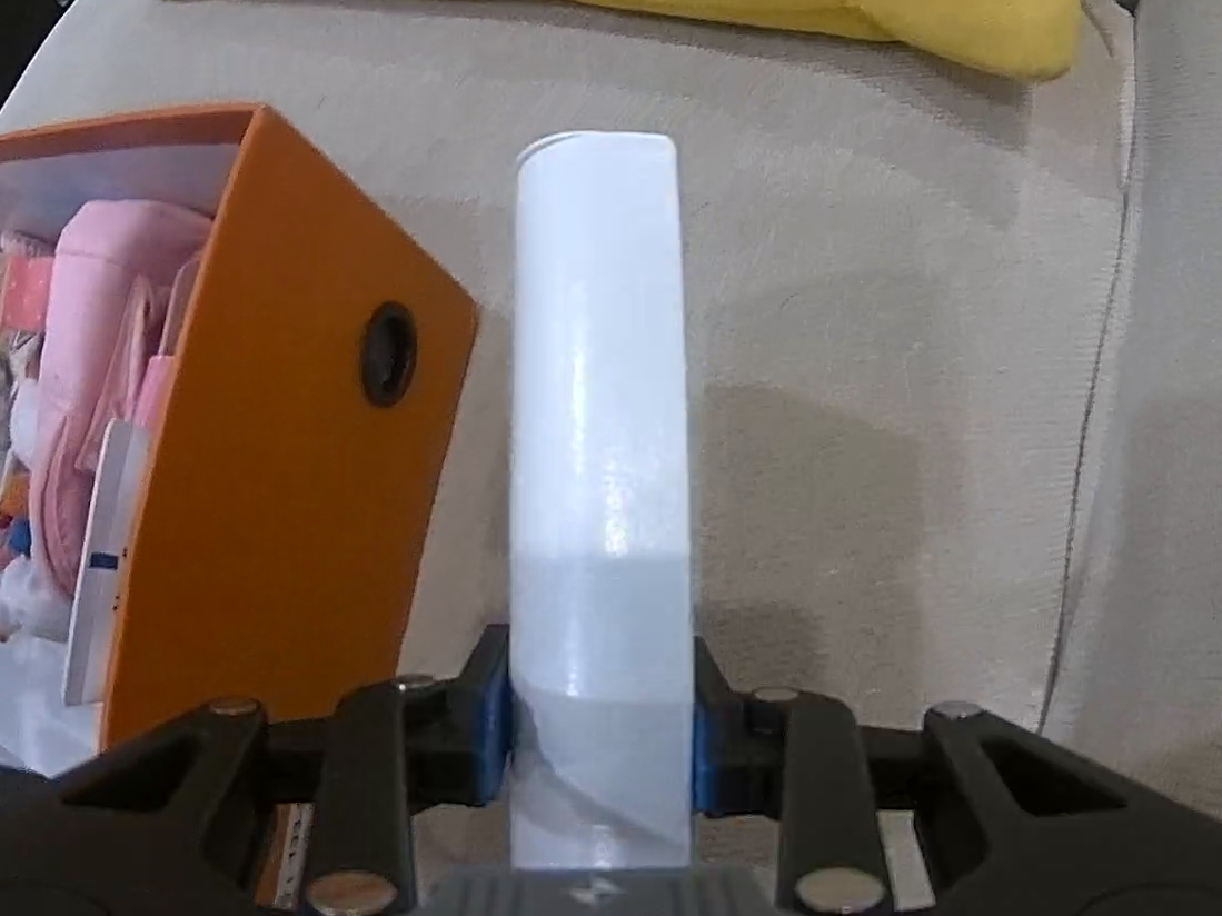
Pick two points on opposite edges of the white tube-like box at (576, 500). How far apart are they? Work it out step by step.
Physical size ≈ 2.6 cm
Opposite edges: (509, 500), (689, 501)
Apparent size = √((689 − 509)² + (501 − 500)²) = 180 px
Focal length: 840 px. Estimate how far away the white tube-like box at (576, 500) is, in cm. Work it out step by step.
Distance = focal length × physical size ÷ apparent size = 840 × 2.6 ÷ 180 = 12.1 cm
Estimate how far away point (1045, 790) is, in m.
0.07
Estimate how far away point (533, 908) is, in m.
0.05
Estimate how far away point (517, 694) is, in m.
0.12
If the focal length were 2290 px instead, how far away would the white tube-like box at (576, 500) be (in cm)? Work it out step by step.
Distance = focal length × physical size ÷ apparent size = 2290 × 2.6 ÷ 180 = 33.1 cm
